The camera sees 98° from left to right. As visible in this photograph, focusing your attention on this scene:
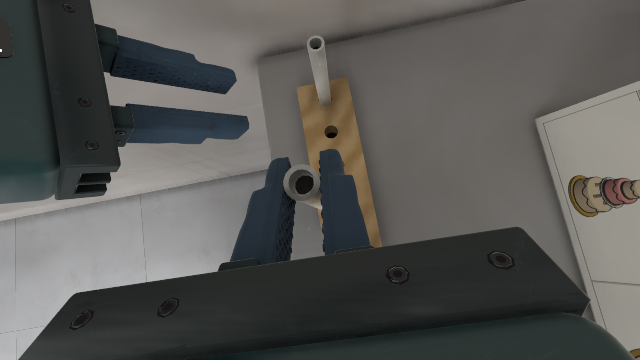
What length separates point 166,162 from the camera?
86.1 centimetres

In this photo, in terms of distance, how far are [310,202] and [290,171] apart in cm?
2.1

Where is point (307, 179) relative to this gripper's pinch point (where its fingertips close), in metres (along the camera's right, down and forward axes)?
(0.001, 0.005, -0.020)

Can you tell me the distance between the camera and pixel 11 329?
1193 mm

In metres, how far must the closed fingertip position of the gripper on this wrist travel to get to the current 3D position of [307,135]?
0.223

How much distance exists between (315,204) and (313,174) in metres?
0.038

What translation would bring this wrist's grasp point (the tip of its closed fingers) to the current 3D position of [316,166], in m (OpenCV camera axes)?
(0.002, -0.012, 0.209)

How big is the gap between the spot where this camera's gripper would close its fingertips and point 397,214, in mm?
257

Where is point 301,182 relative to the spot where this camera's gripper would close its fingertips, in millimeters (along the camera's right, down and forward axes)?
(-2, 7, -20)

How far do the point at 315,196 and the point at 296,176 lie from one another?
13 mm

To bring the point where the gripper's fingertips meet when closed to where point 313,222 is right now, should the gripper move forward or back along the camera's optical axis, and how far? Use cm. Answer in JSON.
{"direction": "forward", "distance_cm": 23.4}

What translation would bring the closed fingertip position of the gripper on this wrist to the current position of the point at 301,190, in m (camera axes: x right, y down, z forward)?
(-0.002, 0.011, -0.020)

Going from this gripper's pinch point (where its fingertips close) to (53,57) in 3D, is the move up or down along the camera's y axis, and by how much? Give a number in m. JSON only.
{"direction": "up", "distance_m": 0.048}

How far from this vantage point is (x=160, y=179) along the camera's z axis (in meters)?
1.048

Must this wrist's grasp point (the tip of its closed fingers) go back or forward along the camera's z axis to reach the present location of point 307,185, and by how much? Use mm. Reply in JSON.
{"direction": "back", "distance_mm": 20}

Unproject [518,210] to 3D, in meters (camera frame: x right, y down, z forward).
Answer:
(0.260, 0.040, 0.365)

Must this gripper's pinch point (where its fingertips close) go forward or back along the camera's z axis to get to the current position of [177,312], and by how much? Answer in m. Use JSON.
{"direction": "back", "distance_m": 0.092}

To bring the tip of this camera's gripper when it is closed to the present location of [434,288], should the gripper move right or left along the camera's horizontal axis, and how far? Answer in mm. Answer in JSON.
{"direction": "right", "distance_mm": 29}

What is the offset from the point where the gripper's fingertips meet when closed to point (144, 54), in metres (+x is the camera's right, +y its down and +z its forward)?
(-0.096, -0.068, 0.012)

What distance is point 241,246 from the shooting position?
9.3cm
